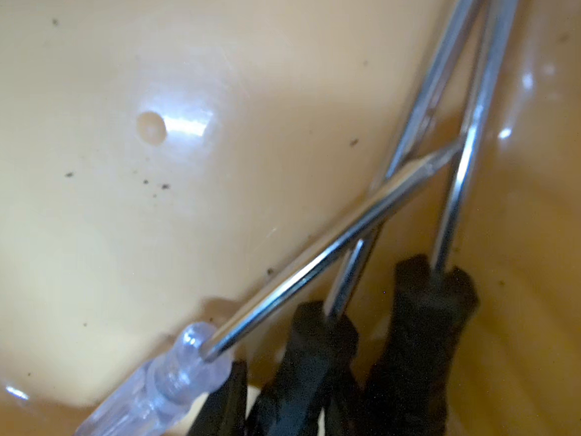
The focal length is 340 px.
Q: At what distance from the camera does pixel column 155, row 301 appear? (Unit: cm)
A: 8.8 cm
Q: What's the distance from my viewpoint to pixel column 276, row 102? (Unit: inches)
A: 2.7 in
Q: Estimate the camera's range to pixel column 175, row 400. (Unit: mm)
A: 89 mm
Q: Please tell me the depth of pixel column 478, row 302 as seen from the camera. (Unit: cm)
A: 7.6 cm
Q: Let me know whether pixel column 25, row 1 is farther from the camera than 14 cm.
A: No
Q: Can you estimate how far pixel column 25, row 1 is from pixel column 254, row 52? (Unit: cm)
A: 4.7 cm
